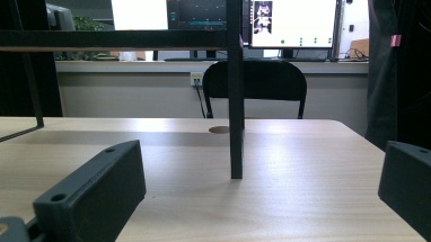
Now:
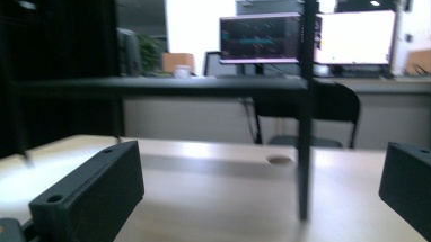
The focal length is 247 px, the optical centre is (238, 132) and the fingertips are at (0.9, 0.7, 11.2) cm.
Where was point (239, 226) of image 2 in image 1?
[178, 187]
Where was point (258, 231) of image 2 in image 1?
[193, 190]
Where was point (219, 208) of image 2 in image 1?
[159, 173]
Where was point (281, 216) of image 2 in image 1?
[219, 176]
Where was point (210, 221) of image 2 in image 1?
[148, 184]
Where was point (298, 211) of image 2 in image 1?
[230, 170]
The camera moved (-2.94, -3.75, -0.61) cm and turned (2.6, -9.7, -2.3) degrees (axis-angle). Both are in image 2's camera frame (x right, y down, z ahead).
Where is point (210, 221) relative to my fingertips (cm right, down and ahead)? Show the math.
Same point in image 1: (148, 184)
Lens distortion: small
With the camera's turn undone = (148, 184) rotated by (-2.6, 9.7, 2.3) degrees = (190, 190)
Disparity in y = 190 - 221 = -31 px
Pixels from centre = 190 - 132 = 58 px
Depth = (focal length · move down - pixels from centre · move ahead) / disparity = (247 · (-3.75) - 58 · (-0.61)) / (-31) = (-926.25 - (-35.38)) / (-31) = -890.87 / (-31) = 28.7 cm
Right of the camera = (x - centre x) · depth / focal length = (210 - 238) · 28.7 / 247 = -3.3 cm
Down from the camera = (y - centre y) · depth / focal length = (221 - 132) · 28.7 / 247 = 10.3 cm
From the fingertips = (right, down, depth) - fingertips = (-3.3, 10.3, 28.7) - (0.9, 0.7, 11.2) = (-4.2, 9.6, 17.5) cm
Is that point where the fingertips would close? no
